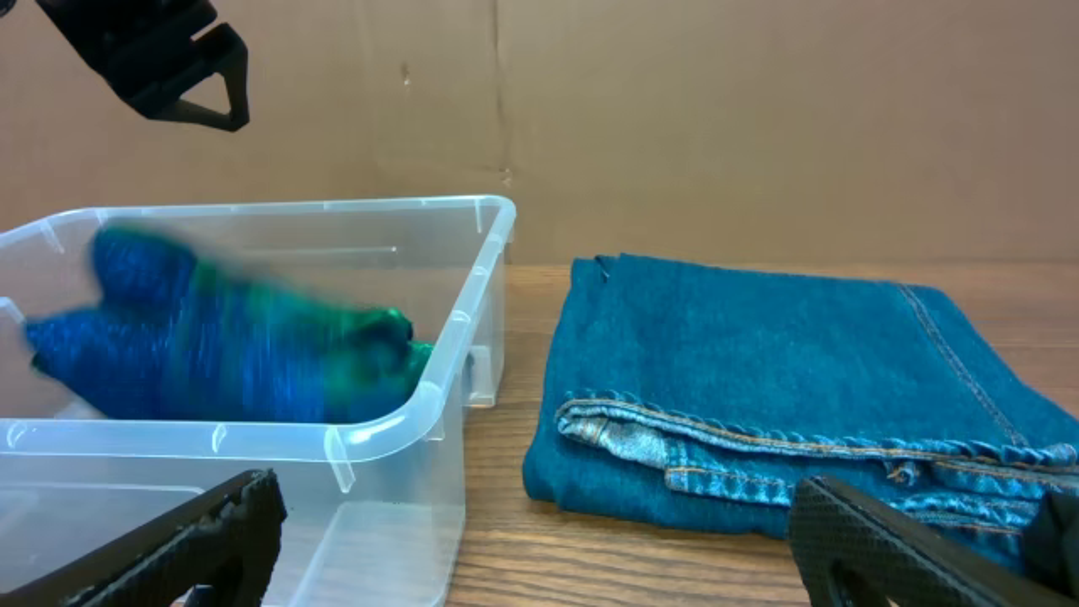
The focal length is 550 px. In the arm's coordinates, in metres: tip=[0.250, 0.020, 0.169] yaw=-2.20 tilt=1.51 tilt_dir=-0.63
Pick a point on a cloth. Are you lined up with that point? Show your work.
Cloth: pixel (739, 381)
Where the gripper would land, going straight down: below the picture
Error right in the picture: about 0.118 m
Error up in the picture: about 0.210 m
Picture right, in the arm's axes = (cos(yaw), sin(yaw)) = (cos(-2.20), sin(-2.20)) = (-0.589, -0.808)
Picture up, in the arm's axes = (-sin(yaw), cos(yaw)) = (0.808, -0.589)
Move = error right * picture right + error up * picture up = 0.118 * (-0.589, -0.808) + 0.210 * (0.808, -0.589) = (0.100, -0.219) m
Goal = tip + move = (0.250, 0.020) + (0.100, -0.219) = (0.350, -0.199) m
Length of the move = sqrt(0.100^2 + (-0.219)^2) = 0.241 m
Lined up (within 0.02 m)? 0.241 >= 0.02, so no
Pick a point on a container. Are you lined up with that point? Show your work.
Container: pixel (407, 253)
Where the gripper would land, going straight down: below the picture
Error right in the picture: about -0.111 m
Error up in the picture: about 0.339 m
Picture right, in the arm's axes = (cos(yaw), sin(yaw)) = (cos(-2.20), sin(-2.20)) = (-0.589, -0.808)
Picture up, in the arm's axes = (-sin(yaw), cos(yaw)) = (0.808, -0.589)
Move = error right * picture right + error up * picture up = -0.111 * (-0.589, -0.808) + 0.339 * (0.808, -0.589) = (0.339, -0.110) m
Goal = tip + move = (0.250, 0.020) + (0.339, -0.110) = (0.589, -0.090) m
Length of the move = sqrt(0.339^2 + (-0.110)^2) = 0.356 m
Lined up (within 0.02 m)? 0.356 >= 0.02, so no
